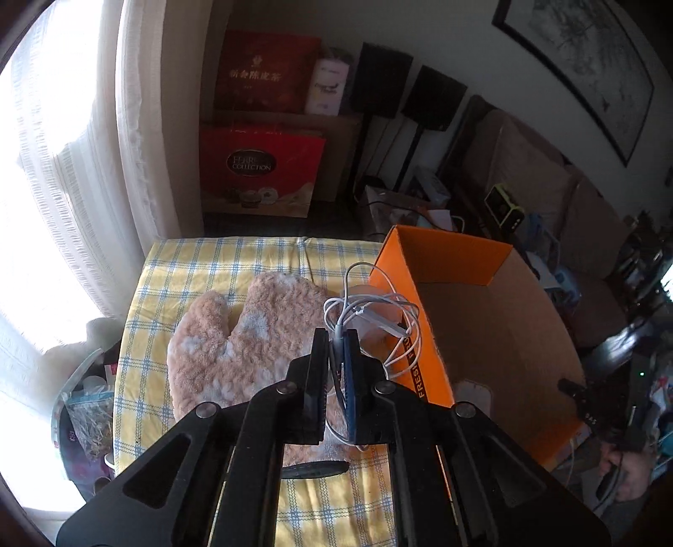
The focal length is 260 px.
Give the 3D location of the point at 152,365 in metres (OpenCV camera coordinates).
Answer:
(-0.185, 0.095, 0.205)

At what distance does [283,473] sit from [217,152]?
591 millimetres

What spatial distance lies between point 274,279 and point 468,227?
741 millimetres

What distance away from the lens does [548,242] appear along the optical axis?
0.83 m

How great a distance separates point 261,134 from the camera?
1.616 feet

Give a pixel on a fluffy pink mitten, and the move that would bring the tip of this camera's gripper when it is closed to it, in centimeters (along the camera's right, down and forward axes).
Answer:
[239,349], offset (-8.1, 3.2, 7.6)

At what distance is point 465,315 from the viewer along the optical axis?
0.35 meters

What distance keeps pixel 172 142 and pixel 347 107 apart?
53.8cm

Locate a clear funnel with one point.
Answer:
(361, 290)

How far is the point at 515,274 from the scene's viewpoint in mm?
353

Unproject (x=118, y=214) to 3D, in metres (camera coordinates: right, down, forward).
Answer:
(-0.339, -0.090, 0.297)

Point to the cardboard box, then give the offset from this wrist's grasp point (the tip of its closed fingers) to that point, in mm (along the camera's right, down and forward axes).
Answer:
[433,338], offset (81, 20, 66)

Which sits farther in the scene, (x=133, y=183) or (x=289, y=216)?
(x=289, y=216)

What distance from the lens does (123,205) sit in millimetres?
306

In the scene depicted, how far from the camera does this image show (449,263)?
0.35 m

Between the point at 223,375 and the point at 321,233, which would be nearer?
the point at 223,375

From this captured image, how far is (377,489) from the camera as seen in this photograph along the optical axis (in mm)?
176

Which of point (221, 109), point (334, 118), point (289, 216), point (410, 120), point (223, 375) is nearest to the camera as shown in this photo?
point (223, 375)

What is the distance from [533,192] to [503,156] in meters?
0.21

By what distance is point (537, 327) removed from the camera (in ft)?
0.98

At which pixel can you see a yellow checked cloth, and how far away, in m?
[202, 269], 0.301 m
